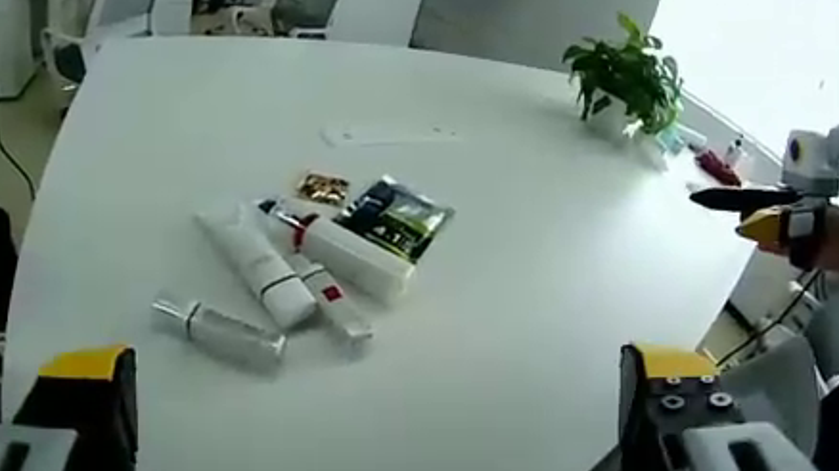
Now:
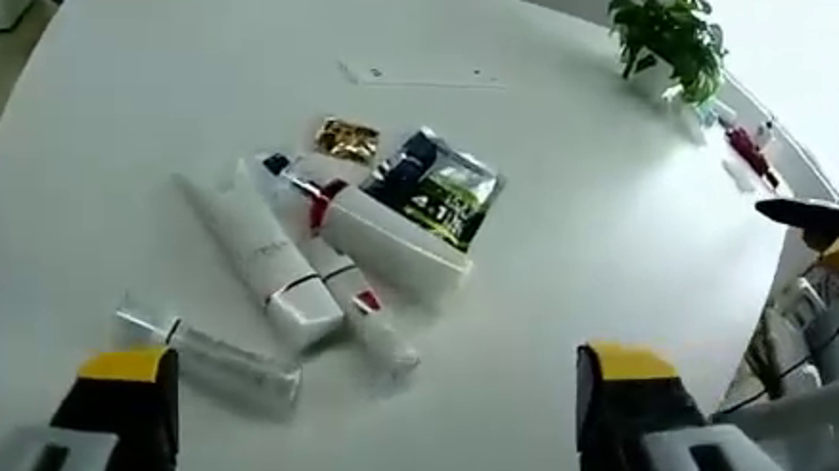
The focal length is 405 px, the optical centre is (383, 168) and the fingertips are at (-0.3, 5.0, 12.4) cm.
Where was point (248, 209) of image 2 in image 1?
[247, 235]
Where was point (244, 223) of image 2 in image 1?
[243, 244]
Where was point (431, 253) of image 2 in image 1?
[384, 265]
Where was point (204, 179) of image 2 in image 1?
[214, 216]
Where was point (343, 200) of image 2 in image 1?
[316, 227]
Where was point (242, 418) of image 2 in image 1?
[240, 374]
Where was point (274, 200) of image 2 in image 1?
[266, 229]
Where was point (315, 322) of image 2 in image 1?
[296, 308]
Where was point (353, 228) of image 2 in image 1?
[323, 246]
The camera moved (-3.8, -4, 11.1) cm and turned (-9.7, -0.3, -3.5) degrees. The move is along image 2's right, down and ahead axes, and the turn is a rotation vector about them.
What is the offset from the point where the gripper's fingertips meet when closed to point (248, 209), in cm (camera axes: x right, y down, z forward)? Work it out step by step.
In image 1: (247, 235)
Lens distortion: small
With the camera's turn undone = (247, 235) rotated by (9.7, 0.3, 3.5) degrees = (249, 158)
Disparity in y = 158 - 209 = -51 px
Pixels from centre = 158 - 168 = -10 px
Depth = (focal length * move down - pixels from centre * move ahead) / disparity = (405 * (-4) - (-10) * 11.1) / (-51) = (-1620 - (-111)) / (-51) = -1509 / (-51) = 29.6 cm
Right of the camera: about -10.3 cm
Down from the camera: about 3.2 cm
From the fingertips = (right, down, depth) - fingertips = (-10.3, 3.2, 29.6) - (-0.3, 5.0, 12.4) = (-10.0, -1.8, 17.2) cm
Between the fingers? no
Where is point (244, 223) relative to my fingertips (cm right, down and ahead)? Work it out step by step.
In image 1: (243, 244)
Lens distortion: small
With the camera's turn undone = (243, 244) rotated by (9.7, 0.3, 3.5) degrees = (245, 166)
Disparity in y = 166 - 223 = -57 px
Pixels from centre = 166 - 168 = -2 px
Depth = (focal length * move down - pixels from centre * move ahead) / disparity = (405 * (-4) - (-2) * 11.1) / (-57) = (-1620 - (-22.2)) / (-57) = -1597.8 / (-57) = 28.0 cm
Right of the camera: about -10.1 cm
Down from the camera: about 4.0 cm
From the fingertips = (right, down, depth) - fingertips = (-10.1, 4.0, 28.0) - (-0.3, 5.0, 12.4) = (-9.8, -1.0, 15.6) cm
Between the fingers? no
